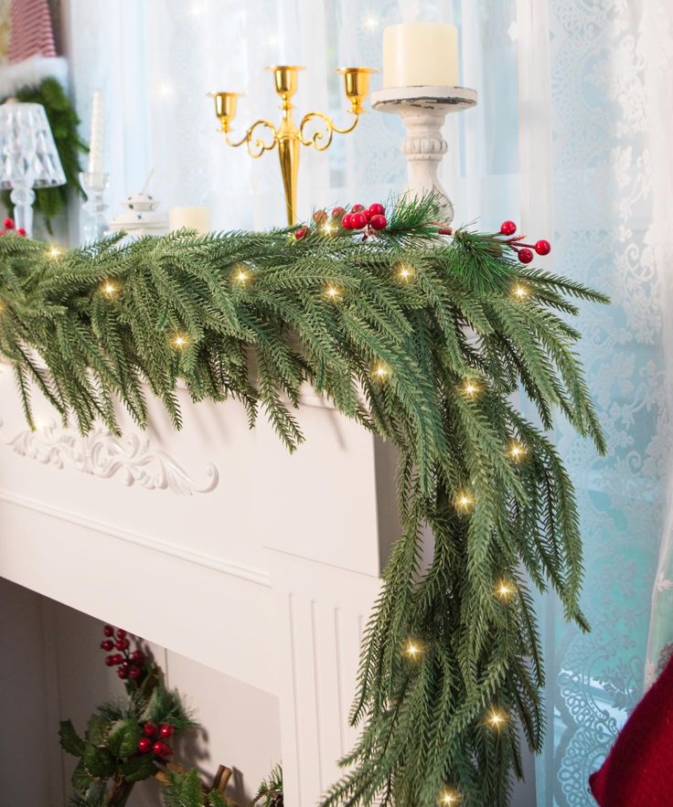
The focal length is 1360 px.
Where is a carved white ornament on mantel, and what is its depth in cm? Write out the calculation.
Location: (112, 459)
Opposite edges: (15, 437), (216, 483)
Size in the image = sqrt((216 - 15)**2 + (483 - 437)**2) = 206 px
True size ~ 19.9 cm
Distance from the camera = focal length * true size / size in the image = 1360 * 19.9 / 206 = 131.4 cm
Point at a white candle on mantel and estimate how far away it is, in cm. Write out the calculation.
Location: (96, 134)
Opposite edges: (95, 173), (98, 90)
Size in the image = sqrt((98 - 95)**2 + (173 - 90)**2) = 83 px
True size ~ 11.1 cm
Distance from the camera = focal length * true size / size in the image = 1360 * 11.1 / 83 = 181.9 cm
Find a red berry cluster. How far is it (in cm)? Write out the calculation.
Location: (347, 220)
Opposite edges: (294, 230), (385, 217)
Size in the image = sqrt((385 - 294)**2 + (230 - 217)**2) = 92 px
True size ~ 7.6 cm
Distance from the camera = focal length * true size / size in the image = 1360 * 7.6 / 92 = 112.3 cm
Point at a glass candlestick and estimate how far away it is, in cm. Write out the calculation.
Location: (94, 206)
Opposite edges: (93, 240), (94, 174)
Size in the image = sqrt((94 - 93)**2 + (240 - 174)**2) = 66 px
True size ~ 9.0 cm
Distance from the camera = focal length * true size / size in the image = 1360 * 9.0 / 66 = 185.5 cm
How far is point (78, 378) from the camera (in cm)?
125.1
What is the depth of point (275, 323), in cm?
110.8
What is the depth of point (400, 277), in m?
1.083
